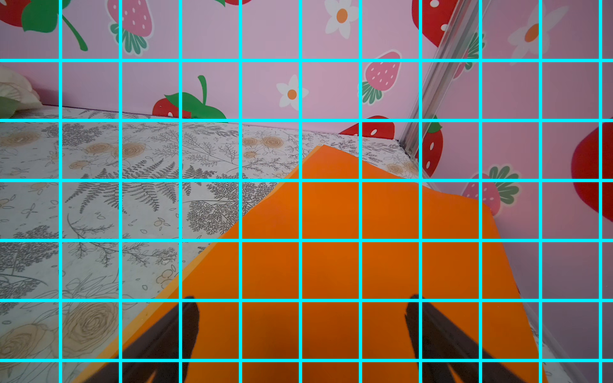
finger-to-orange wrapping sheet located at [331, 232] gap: 13.5 cm
